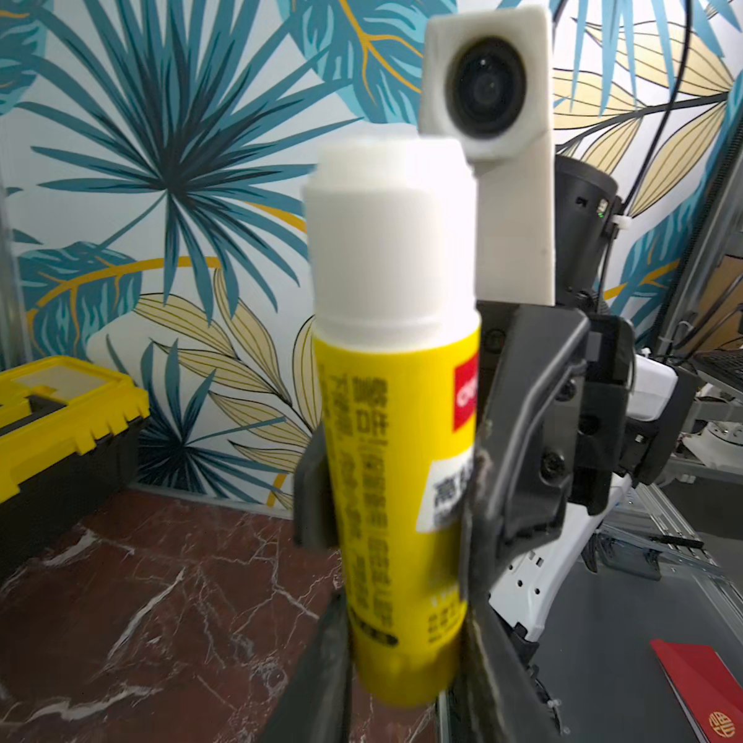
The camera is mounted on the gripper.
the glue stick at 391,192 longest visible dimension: 85 millimeters.
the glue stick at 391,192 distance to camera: 47 millimeters.
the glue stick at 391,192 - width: 22 millimeters.
